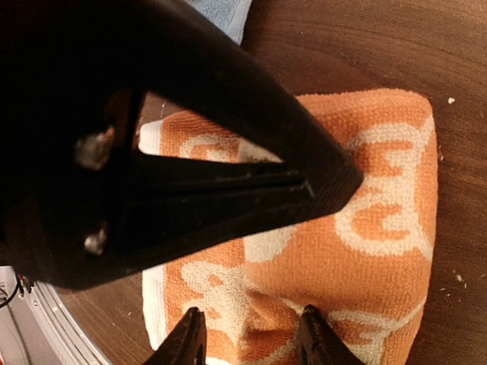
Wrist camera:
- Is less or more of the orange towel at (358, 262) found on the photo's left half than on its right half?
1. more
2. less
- 2
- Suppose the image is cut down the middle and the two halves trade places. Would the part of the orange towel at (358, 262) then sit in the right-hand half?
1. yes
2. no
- 2
